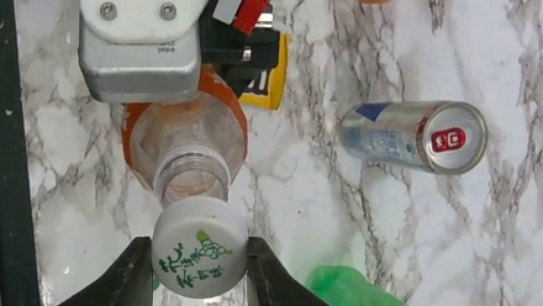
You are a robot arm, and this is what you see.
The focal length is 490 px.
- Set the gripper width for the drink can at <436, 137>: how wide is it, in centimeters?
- It's about 4.9 centimeters across.
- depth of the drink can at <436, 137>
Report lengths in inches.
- That's 13.0 inches.
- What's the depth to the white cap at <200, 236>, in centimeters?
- Its depth is about 13.4 centimeters.
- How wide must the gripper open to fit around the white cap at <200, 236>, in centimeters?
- Probably around 2.6 centimeters.
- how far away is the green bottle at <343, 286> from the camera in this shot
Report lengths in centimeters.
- 42.2 centimeters, roughly.
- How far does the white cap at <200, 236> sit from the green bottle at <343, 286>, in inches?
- Just about 12.5 inches.
